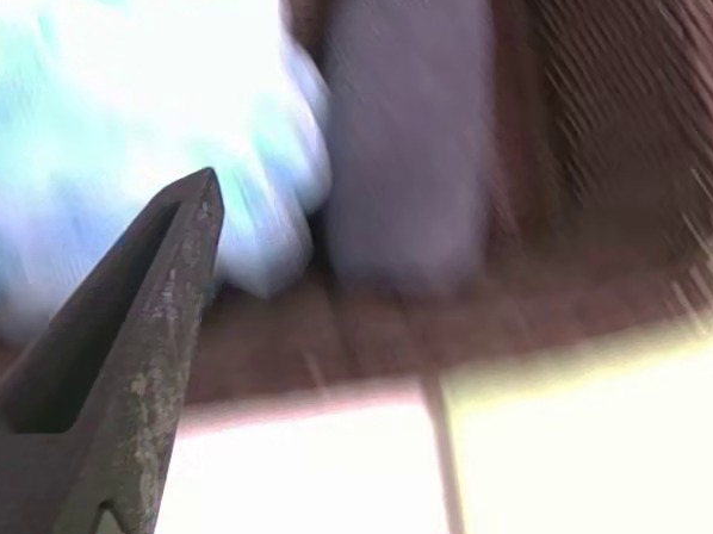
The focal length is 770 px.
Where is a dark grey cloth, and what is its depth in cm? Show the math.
Location: (411, 24)
Edge pixels: (330, 109), (491, 109)
Span in the image = 491 - 330 = 161 px
Actual span ~ 5.7 cm
Distance = focal length * actual span / span in the image = 770 * 5.7 / 161 = 27.3 cm
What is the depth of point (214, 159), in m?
0.211
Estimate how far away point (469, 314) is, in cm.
20.9
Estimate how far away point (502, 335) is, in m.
0.209
